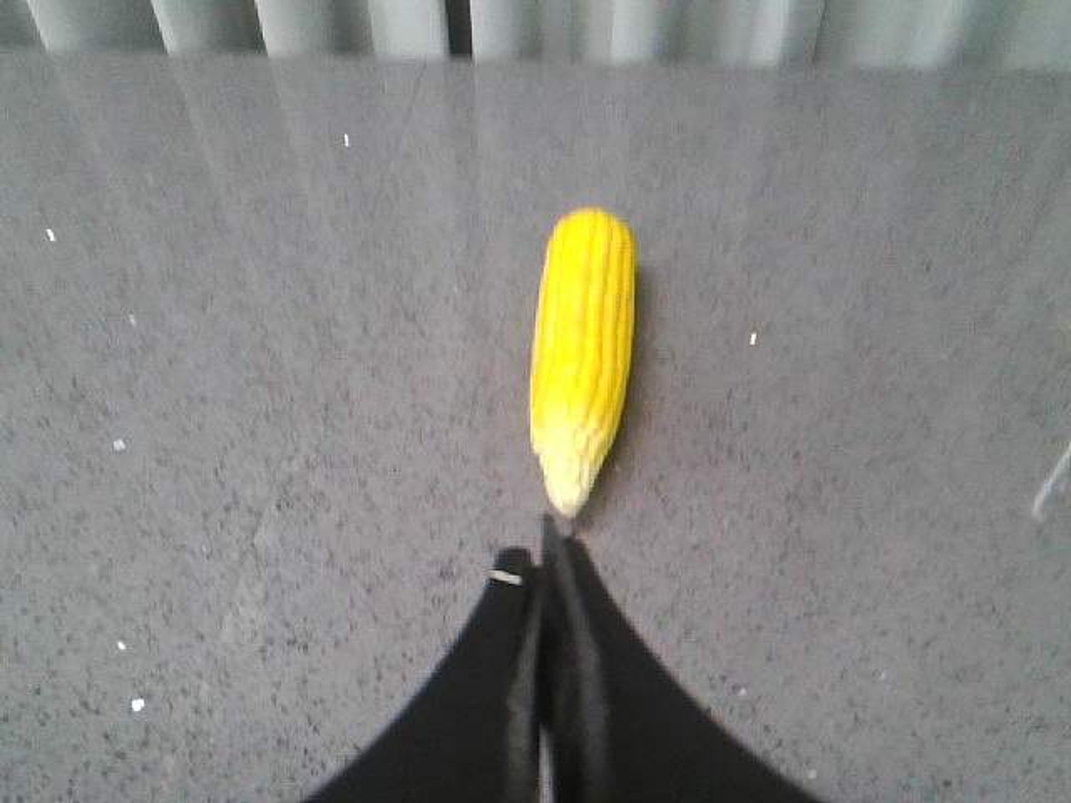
To grasp the corn, what opening width is needed? -> 4.4 centimeters wide.
The corn — depth? -> The depth is 37.4 centimeters.
